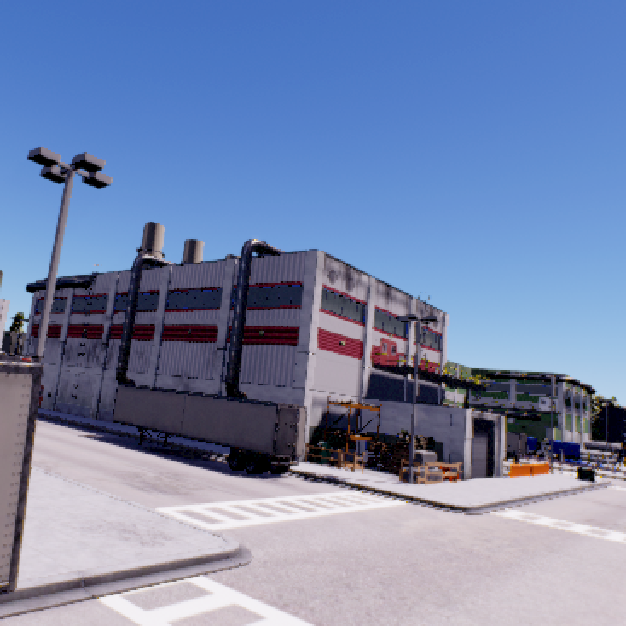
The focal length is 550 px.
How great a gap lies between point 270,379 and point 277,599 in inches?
1135

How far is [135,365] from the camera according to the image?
49.3 metres

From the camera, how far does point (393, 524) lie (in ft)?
72.3

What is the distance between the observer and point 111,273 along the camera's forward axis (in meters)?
54.2

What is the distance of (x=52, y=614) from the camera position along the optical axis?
8995 millimetres

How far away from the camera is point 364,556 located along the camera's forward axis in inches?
648

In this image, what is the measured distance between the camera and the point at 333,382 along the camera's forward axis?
138 feet

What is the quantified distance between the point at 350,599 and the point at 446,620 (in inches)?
77.5

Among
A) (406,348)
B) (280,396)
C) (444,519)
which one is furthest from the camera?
(406,348)

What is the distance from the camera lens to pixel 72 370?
2158 inches

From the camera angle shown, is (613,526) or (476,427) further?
(476,427)

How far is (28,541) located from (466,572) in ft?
39.2

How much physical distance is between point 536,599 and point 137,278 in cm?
4180

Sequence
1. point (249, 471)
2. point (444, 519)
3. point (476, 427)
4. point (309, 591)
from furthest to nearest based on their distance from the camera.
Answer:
point (476, 427), point (249, 471), point (444, 519), point (309, 591)

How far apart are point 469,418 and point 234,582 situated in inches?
1241

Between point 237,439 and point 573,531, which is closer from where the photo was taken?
point 573,531

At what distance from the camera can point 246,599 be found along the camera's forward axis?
450 inches

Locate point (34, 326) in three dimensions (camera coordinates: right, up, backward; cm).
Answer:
(-3344, -175, -6093)

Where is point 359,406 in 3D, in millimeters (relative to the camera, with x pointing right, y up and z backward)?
(2982, -6798, -40923)

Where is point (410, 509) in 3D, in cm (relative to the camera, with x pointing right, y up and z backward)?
(417, -895, -2633)

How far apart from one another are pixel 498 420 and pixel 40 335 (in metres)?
40.5

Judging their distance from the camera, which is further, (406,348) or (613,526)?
(406,348)

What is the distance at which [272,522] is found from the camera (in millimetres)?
18962
